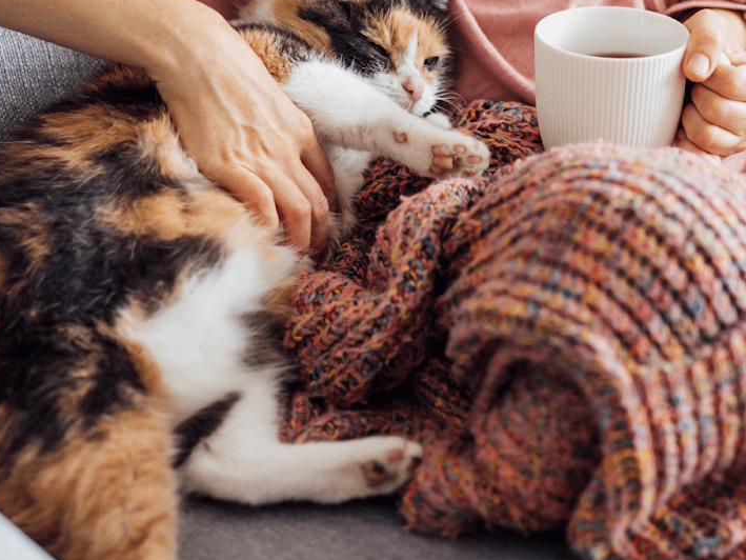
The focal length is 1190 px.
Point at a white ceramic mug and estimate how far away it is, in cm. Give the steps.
Location: (608, 76)
Edges: (535, 73), (684, 80)
Apparent span = sqrt((684 - 535)^2 + (80 - 73)^2) = 149 px
True span: about 8.3 cm
Distance from the camera = focal length * true span / apparent span = 1190 * 8.3 / 149 = 66.3 cm
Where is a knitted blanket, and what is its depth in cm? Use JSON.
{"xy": [683, 366], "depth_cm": 51.9}
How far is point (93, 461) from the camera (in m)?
0.56
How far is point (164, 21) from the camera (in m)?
0.70
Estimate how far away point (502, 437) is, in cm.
55.2
